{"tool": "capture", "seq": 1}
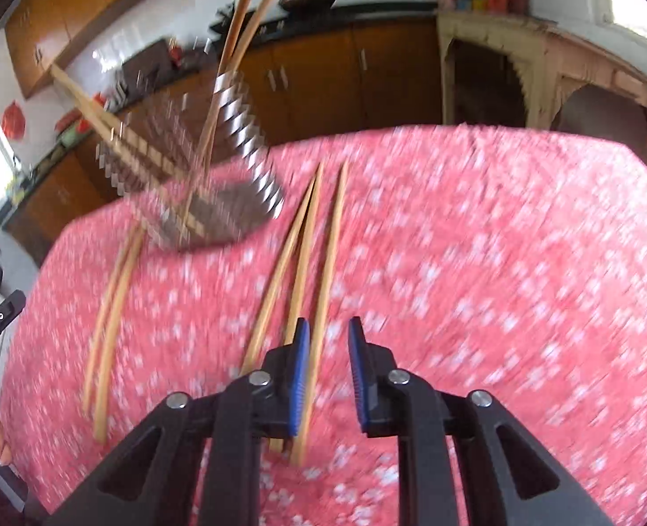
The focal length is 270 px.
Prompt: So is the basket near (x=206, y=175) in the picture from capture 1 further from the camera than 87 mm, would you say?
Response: yep

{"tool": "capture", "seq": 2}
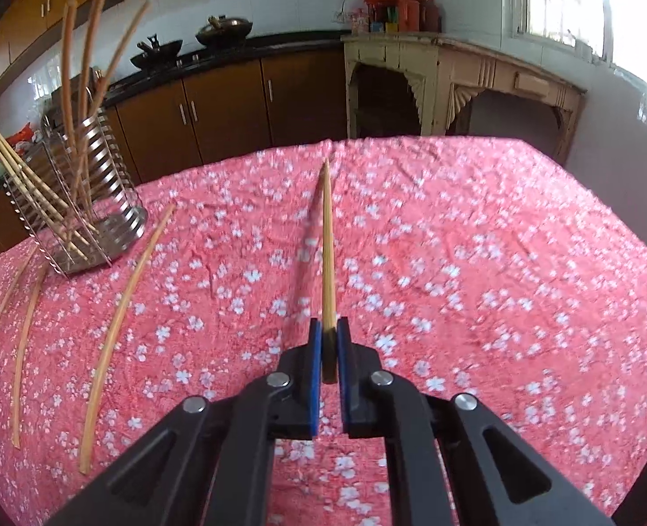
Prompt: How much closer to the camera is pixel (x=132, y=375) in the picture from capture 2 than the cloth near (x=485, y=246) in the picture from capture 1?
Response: 45 mm

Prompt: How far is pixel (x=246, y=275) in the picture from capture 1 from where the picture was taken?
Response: 205 mm

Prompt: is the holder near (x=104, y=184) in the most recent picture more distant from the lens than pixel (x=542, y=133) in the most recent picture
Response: nope

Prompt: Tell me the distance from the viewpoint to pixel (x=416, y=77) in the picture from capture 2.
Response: 561 mm

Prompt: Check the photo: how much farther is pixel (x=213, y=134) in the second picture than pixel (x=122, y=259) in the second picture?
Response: 940 mm

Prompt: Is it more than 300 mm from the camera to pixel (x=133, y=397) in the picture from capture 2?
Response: nope

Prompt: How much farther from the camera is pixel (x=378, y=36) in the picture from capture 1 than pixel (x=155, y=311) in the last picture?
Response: 708 mm

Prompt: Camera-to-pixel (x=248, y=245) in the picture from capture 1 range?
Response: 226 mm

